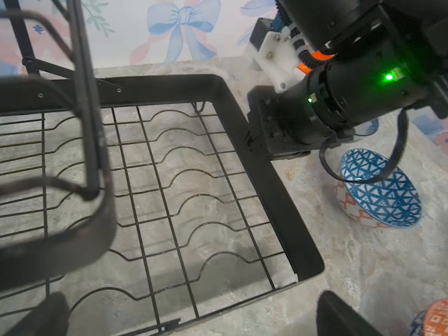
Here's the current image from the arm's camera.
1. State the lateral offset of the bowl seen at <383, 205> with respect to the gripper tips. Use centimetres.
29 to the right
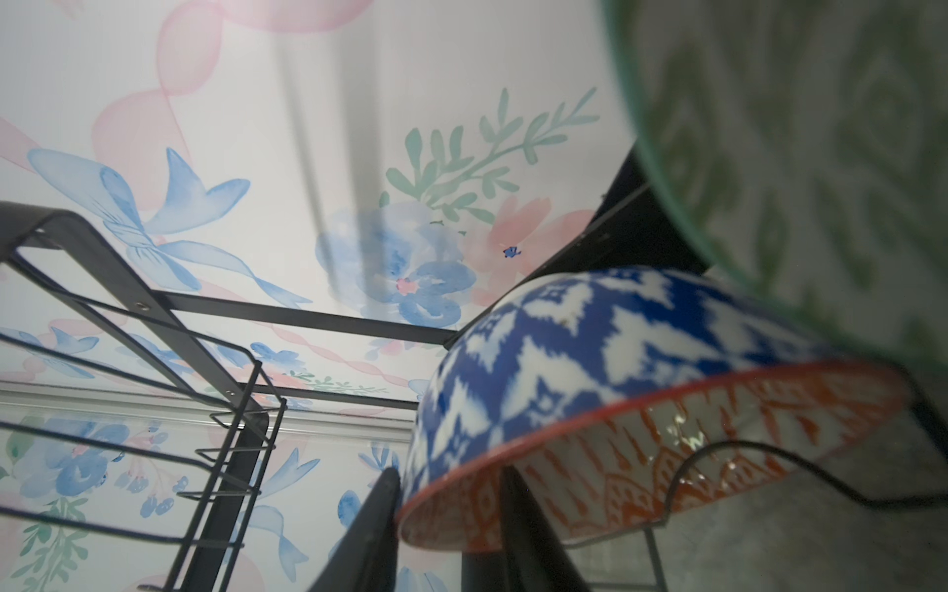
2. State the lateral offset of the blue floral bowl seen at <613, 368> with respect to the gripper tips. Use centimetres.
3 to the right
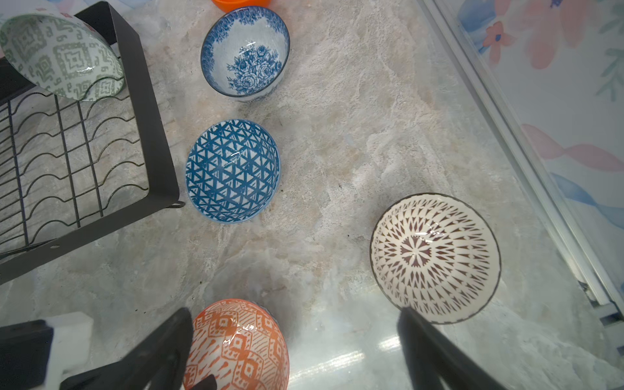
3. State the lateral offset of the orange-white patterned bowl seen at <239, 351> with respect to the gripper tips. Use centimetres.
7 to the left
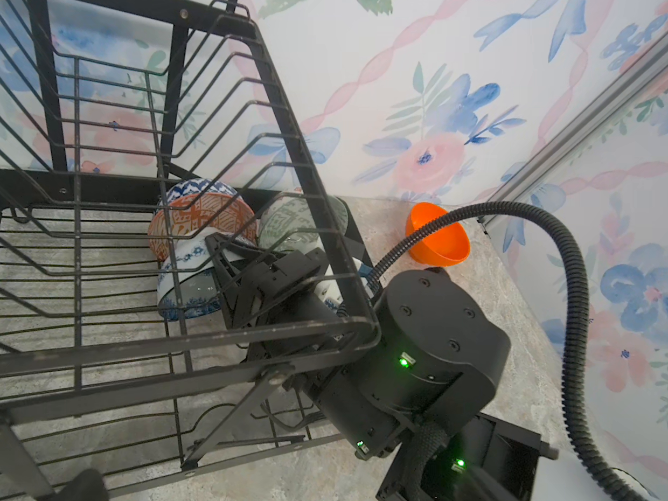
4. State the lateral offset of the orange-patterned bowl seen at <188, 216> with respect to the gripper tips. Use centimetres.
9 to the left
